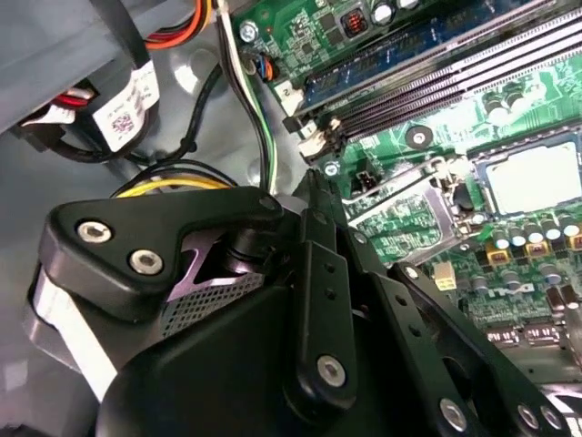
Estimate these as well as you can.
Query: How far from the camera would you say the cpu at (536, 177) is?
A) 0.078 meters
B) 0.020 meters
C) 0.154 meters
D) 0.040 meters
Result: C) 0.154 meters
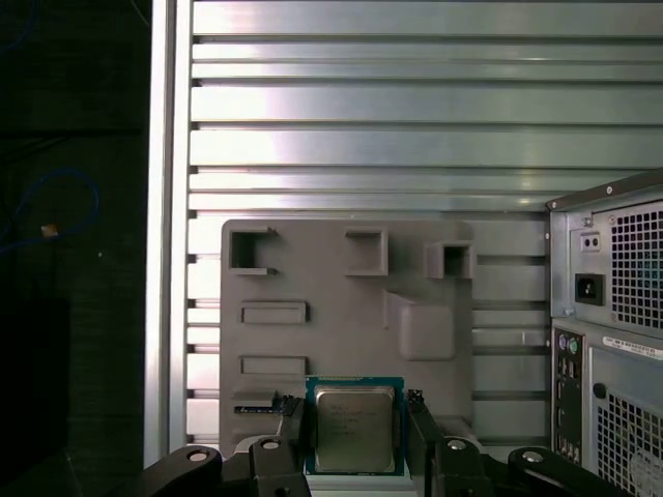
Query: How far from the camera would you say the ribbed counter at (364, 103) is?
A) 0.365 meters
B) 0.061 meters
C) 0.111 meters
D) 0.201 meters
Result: A) 0.365 meters
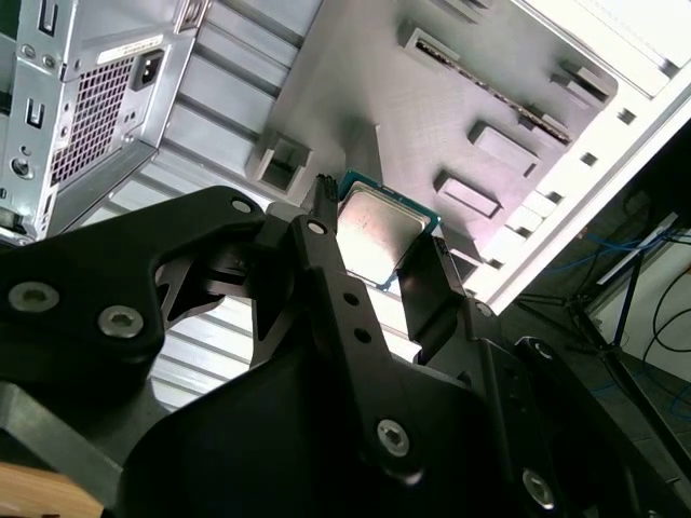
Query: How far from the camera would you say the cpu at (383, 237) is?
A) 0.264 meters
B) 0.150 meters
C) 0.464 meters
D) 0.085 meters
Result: B) 0.150 meters
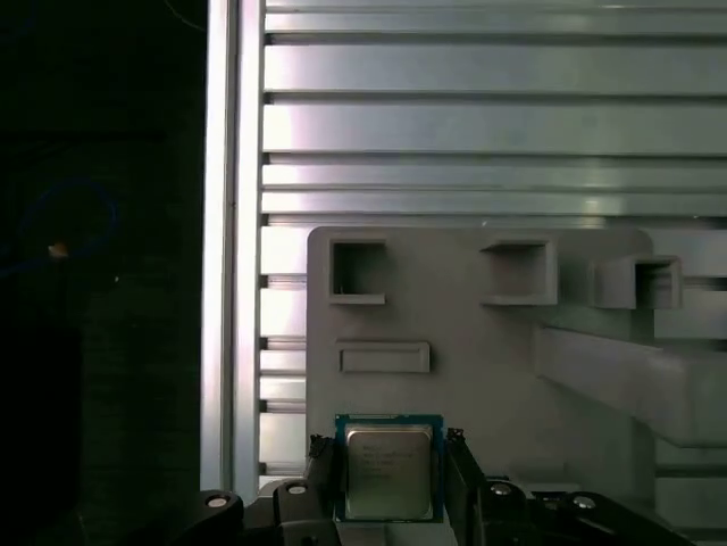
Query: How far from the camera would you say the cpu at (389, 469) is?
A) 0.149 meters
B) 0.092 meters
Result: A) 0.149 meters
